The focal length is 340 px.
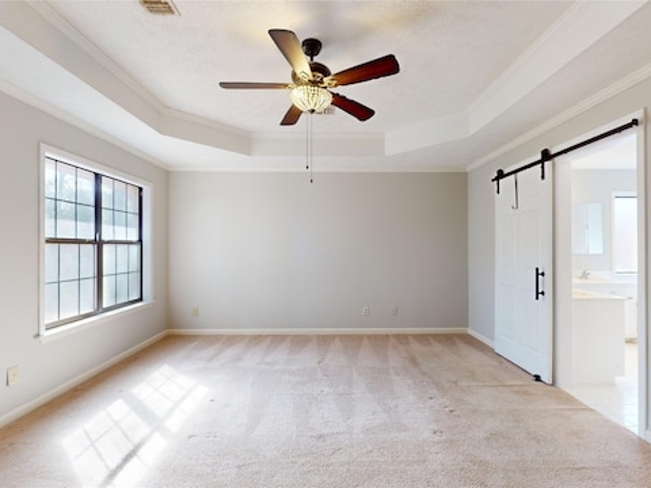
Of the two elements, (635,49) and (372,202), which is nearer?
(635,49)

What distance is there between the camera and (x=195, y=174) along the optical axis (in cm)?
498

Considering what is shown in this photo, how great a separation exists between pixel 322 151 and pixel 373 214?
1.28 meters

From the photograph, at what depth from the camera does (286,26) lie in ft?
7.19

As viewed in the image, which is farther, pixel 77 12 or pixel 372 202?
pixel 372 202

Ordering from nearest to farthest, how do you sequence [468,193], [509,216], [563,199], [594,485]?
1. [594,485]
2. [563,199]
3. [509,216]
4. [468,193]

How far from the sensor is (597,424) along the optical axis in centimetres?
248

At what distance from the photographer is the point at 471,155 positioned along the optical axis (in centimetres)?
430

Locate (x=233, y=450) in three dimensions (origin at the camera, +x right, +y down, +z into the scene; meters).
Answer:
(-0.60, 1.35, 2.22)

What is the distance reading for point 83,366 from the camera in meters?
3.31

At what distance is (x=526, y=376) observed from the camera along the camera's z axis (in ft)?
11.2

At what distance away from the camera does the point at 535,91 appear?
255cm

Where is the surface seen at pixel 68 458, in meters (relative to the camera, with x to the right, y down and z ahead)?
(-1.61, 1.35, 2.14)

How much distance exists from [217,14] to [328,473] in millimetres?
2841

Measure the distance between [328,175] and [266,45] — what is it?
2.69 meters

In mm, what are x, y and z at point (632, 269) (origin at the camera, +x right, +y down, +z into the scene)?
(4520, 370, 4877)

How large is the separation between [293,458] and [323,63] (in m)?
2.83

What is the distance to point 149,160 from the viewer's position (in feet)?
14.7

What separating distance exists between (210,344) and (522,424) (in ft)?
11.8

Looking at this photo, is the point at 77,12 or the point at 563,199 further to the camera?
the point at 563,199

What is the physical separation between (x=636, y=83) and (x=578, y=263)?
11.2 feet

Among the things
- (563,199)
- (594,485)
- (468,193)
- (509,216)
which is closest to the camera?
(594,485)

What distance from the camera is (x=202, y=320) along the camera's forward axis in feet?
16.4
